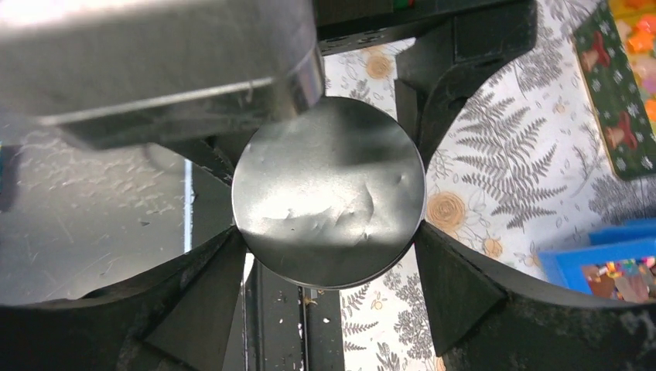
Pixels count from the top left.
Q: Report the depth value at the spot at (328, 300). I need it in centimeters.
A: 35.1 centimeters.
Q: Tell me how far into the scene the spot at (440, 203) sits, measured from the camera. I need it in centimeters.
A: 34.2 centimeters.
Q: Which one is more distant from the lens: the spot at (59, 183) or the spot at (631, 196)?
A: The spot at (59, 183).
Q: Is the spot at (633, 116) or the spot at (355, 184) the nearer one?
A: The spot at (355, 184).
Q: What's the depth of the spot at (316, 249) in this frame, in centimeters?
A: 13.3 centimeters.
